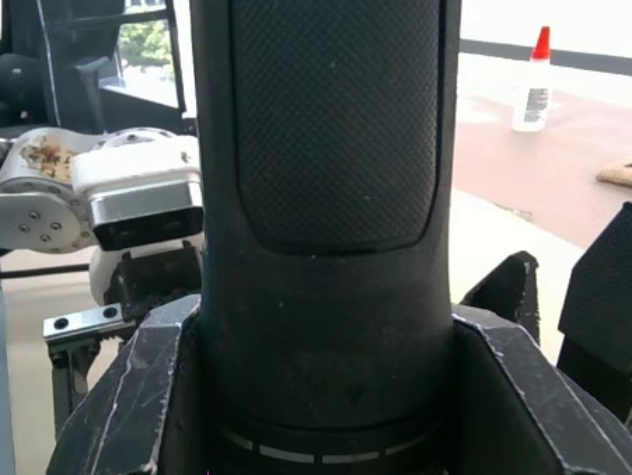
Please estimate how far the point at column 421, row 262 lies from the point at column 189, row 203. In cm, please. 14.2 cm
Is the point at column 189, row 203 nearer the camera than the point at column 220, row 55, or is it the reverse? the point at column 220, row 55
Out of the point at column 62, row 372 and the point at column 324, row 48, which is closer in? the point at column 324, row 48
